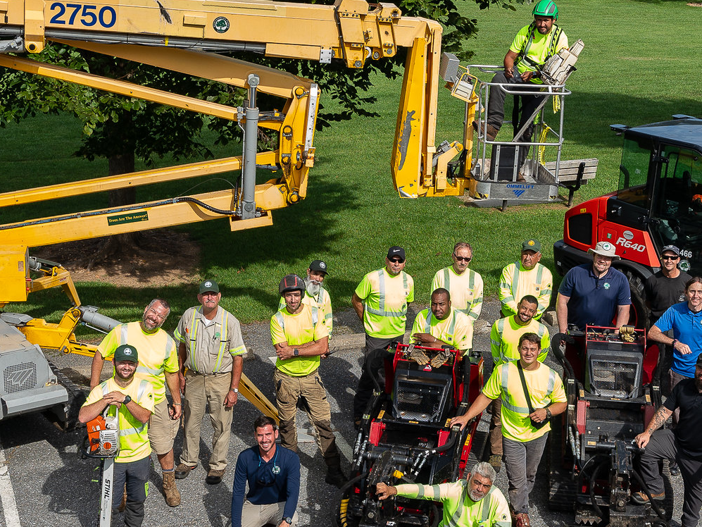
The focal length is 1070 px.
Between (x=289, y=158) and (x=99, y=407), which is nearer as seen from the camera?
(x=99, y=407)

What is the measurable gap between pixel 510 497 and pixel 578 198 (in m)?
9.76

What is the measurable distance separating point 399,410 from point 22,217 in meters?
10.1

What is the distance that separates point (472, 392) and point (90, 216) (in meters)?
4.13

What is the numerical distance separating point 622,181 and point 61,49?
6.67 m

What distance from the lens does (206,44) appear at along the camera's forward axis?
32.9 ft

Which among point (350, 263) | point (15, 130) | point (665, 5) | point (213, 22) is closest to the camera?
point (213, 22)

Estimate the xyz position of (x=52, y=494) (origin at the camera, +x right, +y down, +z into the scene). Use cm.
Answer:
(-263, 203, 943)

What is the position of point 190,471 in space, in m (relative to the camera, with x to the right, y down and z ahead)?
(-1.49, 1.92, 9.90)

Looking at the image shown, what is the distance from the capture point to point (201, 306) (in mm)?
9393

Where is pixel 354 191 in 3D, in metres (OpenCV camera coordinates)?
(0.06, -1.29, 19.04)

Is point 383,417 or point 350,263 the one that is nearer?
point 383,417

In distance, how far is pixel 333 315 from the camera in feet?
45.6

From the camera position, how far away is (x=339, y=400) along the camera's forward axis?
11.5 m

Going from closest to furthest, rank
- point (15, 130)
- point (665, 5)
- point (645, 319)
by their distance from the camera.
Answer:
1. point (645, 319)
2. point (15, 130)
3. point (665, 5)

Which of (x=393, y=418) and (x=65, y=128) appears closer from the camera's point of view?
(x=393, y=418)

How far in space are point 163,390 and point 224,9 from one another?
3.60 meters

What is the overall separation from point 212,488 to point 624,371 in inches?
155

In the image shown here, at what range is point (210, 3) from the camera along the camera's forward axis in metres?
9.84

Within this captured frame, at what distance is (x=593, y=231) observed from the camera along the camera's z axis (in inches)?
495

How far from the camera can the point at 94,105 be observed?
12.1m

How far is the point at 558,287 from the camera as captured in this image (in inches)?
512

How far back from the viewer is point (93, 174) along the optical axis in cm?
1960
